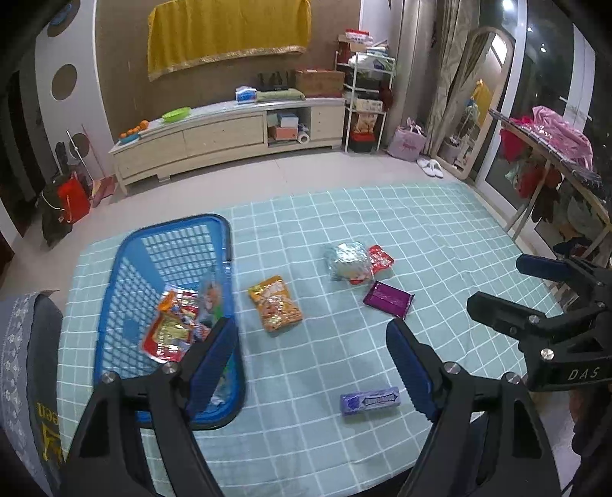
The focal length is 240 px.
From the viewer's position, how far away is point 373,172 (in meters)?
1.538

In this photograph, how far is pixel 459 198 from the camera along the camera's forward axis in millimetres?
606

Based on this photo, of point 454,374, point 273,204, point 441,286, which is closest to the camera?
point 454,374

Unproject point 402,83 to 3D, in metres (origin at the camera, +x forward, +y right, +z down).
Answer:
(1.338, 0.712, -1.334)

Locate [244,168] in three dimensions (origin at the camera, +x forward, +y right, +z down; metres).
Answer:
(1.476, -0.441, -0.603)

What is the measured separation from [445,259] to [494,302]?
38.8 cm

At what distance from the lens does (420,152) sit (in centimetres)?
179.4

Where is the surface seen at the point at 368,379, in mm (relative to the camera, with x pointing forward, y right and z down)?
(290, 83, 172)

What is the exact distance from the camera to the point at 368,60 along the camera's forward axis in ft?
3.798

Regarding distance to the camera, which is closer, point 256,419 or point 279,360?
point 256,419

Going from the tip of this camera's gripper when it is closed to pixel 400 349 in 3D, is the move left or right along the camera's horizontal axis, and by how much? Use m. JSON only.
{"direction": "right", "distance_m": 0.041}

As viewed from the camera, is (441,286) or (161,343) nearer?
(161,343)

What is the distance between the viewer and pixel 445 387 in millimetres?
64

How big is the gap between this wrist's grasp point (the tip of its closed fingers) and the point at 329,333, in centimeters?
22.2

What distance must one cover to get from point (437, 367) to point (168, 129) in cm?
165.4

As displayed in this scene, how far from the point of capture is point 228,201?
125.1 centimetres

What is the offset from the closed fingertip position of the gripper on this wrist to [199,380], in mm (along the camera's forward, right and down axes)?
(-61, -40, 10)

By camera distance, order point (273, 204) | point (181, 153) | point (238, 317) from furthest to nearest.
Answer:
point (181, 153) → point (273, 204) → point (238, 317)

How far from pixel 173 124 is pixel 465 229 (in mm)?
1610

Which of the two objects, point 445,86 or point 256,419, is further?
point 445,86

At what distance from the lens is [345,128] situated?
5.282 feet

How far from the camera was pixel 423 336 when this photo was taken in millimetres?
331

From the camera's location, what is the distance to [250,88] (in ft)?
4.143

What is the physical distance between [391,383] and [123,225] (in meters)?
1.560

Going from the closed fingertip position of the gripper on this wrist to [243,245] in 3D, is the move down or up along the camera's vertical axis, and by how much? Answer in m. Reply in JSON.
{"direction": "up", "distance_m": 0.057}

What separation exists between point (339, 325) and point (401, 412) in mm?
166

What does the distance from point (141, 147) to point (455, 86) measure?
97.72 inches
